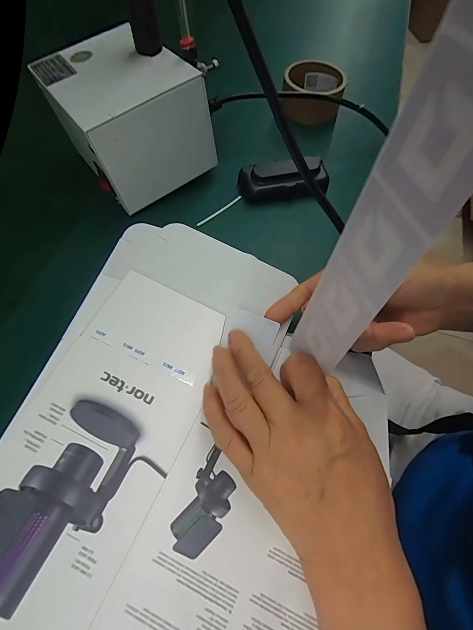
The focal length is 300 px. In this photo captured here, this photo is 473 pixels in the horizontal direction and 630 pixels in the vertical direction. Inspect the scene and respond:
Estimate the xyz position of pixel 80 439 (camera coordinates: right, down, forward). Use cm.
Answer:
(-10.8, 8.6, 21.1)

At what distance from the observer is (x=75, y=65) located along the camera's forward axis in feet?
1.042

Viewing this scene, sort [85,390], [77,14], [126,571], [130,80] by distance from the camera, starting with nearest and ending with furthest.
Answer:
1. [126,571]
2. [85,390]
3. [130,80]
4. [77,14]

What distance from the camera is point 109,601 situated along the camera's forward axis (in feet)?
0.592

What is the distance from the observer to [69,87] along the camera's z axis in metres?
0.300

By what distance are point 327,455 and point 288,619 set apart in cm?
10.8

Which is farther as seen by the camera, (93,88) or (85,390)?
(93,88)

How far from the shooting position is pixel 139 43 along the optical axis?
0.310 m

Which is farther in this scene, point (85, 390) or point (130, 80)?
point (130, 80)

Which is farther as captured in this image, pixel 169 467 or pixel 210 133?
pixel 210 133

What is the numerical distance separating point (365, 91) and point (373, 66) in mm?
43

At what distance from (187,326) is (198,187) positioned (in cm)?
21.5

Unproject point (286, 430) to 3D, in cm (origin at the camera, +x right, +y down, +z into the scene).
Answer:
(2.9, 6.7, 17.6)

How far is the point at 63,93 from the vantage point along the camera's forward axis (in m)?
0.294

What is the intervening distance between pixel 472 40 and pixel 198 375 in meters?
0.218

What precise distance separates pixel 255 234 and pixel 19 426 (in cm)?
29.1

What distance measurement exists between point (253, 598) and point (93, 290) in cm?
26.0

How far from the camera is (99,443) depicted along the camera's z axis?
0.212m

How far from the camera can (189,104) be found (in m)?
0.302

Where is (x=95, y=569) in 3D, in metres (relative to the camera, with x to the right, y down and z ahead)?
(-0.086, 0.155, 0.186)

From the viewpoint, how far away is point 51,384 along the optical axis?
22.2 centimetres

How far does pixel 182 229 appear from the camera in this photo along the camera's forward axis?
292mm

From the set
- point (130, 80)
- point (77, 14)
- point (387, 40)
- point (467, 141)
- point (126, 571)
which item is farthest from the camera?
point (387, 40)
